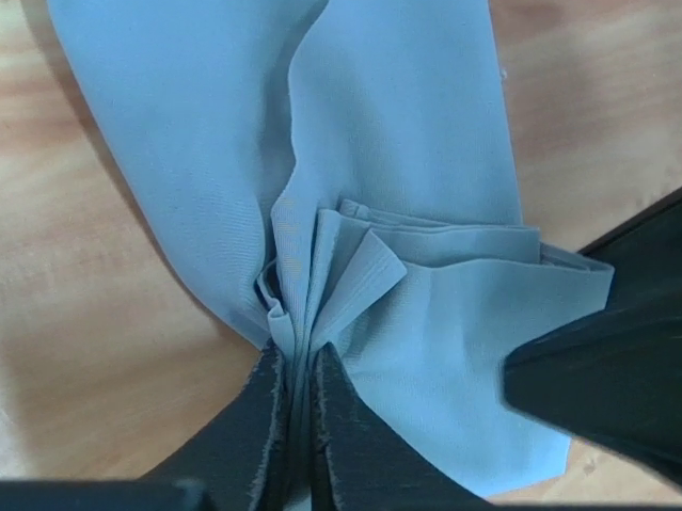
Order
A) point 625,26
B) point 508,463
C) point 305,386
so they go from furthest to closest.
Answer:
point 625,26 > point 508,463 > point 305,386

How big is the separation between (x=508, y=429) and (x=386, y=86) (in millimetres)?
84

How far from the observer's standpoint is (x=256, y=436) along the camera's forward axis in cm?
9.4

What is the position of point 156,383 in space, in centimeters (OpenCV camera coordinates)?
(-3.9, 2.7, 14.5)

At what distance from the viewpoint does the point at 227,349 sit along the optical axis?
150 millimetres

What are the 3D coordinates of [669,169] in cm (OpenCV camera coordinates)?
(9.1, -2.4, 19.7)

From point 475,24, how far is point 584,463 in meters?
0.12

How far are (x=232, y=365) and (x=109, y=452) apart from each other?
0.103 ft

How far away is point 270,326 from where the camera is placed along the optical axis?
0.14 metres

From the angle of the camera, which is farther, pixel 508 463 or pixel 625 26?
pixel 625 26

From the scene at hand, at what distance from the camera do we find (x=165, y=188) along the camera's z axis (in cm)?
14.1

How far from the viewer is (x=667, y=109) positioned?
197 mm

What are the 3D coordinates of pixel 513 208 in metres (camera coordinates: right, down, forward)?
(0.041, -0.011, 0.168)

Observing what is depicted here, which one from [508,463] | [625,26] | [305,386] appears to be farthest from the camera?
[625,26]

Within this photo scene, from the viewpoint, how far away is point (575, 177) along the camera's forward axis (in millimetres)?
185

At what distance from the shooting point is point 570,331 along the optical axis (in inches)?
5.05

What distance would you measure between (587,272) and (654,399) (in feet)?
0.14

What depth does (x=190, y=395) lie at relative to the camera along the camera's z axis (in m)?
0.15

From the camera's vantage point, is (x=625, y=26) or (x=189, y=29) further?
(x=625, y=26)

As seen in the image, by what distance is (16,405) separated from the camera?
13.4 centimetres

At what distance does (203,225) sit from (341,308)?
3.3 cm

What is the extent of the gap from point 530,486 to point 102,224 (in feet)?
0.41

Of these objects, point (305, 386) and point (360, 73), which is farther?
point (360, 73)
